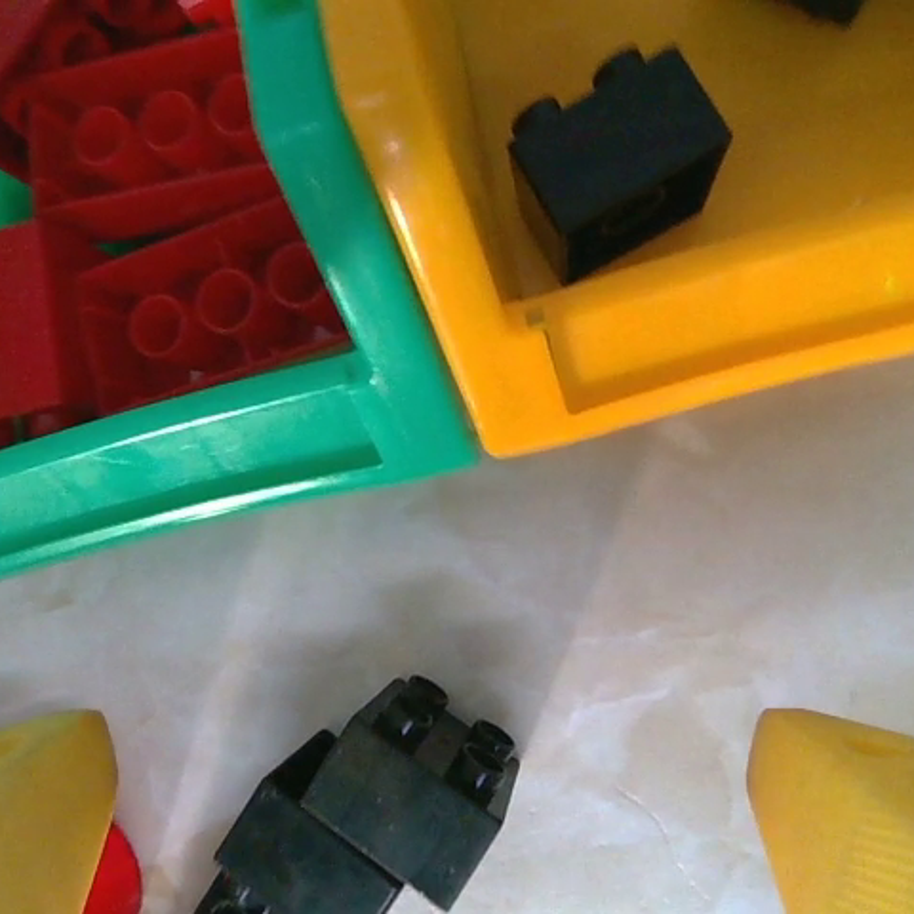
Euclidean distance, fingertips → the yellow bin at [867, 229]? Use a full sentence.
Right now, the yellow bin is 3.6 in from the gripper tips.

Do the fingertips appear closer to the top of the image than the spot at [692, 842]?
Yes.

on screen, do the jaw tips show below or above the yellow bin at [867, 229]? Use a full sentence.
In the image, the jaw tips are below the yellow bin at [867, 229].

